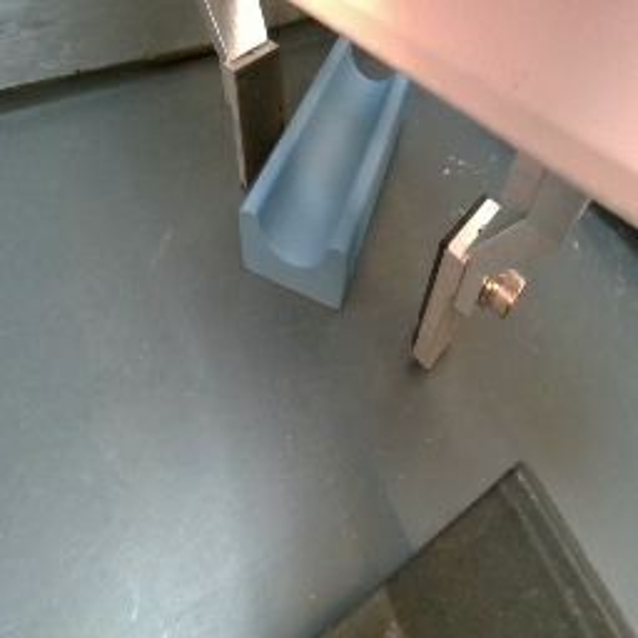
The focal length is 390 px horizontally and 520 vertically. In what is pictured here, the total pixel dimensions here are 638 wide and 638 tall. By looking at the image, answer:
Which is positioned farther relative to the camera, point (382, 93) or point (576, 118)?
point (382, 93)

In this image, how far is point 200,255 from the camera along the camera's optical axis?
15.0 centimetres

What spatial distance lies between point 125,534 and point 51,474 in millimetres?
27

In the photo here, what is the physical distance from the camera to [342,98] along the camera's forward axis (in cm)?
17.8

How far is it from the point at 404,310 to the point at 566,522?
6.9cm

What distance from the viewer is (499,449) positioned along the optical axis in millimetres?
121

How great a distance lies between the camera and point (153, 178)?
0.167 m

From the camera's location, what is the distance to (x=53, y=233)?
15.1cm

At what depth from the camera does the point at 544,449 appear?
0.400 ft

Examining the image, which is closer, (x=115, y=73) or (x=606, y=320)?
(x=606, y=320)

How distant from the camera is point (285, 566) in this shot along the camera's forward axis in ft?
0.339

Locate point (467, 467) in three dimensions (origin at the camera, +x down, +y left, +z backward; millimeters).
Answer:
(33, -47, -118)

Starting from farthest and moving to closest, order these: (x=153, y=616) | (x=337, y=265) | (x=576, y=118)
(x=337, y=265), (x=153, y=616), (x=576, y=118)

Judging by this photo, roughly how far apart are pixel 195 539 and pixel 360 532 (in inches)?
1.77

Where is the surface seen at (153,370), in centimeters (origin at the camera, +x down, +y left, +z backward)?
(1.2, 5.2, -12.7)

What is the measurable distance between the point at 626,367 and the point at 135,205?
192 millimetres

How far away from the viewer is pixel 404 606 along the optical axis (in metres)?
0.093

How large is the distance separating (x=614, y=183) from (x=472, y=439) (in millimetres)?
77

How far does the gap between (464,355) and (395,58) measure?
3.38 inches

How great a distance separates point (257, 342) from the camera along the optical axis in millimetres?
134

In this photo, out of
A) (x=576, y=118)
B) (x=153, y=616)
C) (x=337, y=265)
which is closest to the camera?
(x=576, y=118)

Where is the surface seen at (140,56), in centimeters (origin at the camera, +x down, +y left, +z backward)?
(-10.0, 8.6, -19.4)

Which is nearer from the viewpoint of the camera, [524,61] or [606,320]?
[524,61]
